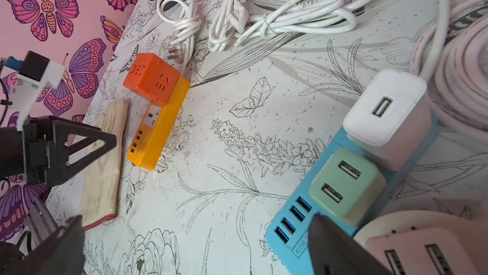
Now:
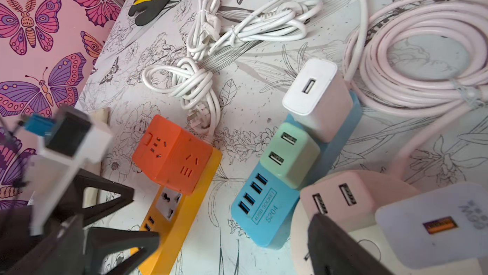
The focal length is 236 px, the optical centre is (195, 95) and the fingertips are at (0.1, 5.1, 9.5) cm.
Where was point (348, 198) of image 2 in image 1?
[439, 265]
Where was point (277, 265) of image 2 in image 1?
out of view
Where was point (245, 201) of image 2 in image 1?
[283, 227]
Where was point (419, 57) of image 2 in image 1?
out of view
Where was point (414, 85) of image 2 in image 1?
out of view
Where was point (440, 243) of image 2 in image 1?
out of view
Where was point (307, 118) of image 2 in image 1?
[378, 148]
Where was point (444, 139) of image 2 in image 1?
out of view
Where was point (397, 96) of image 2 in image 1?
out of view
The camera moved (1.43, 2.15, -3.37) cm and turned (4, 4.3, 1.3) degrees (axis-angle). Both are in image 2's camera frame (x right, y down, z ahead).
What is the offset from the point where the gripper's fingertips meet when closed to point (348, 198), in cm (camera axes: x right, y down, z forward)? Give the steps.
In image 1: (439, 265)
Lens distortion: small
Without the rotation = (439, 265) rotated by (-4, -4.3, -1.3) degrees = (420, 272)
Parallax in y = 272 − 198 = 74 px
Pixels from centre = 272 − 95 = 177 px
Depth = (focal length × move down − pixels from centre × move ahead) / parallax = (236 × 2.15 − 177 × (-3.37)) / 74 = (507.4 − (-596.49)) / 74 = 1103.89 / 74 = 14.9 cm
Right of the camera ≈ 9.7 cm
Down from the camera ≈ 6.0 cm
Offset = (right, down, depth) − fingertips = (9.7, 6.0, 14.9) − (0.1, 5.1, 9.5) = (9.6, 0.9, 5.4) cm
Between the fingers? no
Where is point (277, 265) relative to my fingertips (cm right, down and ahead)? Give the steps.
In image 1: out of view, so can't triangulate
Estimated depth ≈ 22.3 cm
Right of the camera ≈ 7.8 cm
Down from the camera ≈ 14.9 cm
Offset = (right, down, depth) − fingertips = (7.8, 14.9, 22.3) − (0.1, 5.1, 9.5) = (7.7, 9.8, 12.8) cm
Between the fingers? no
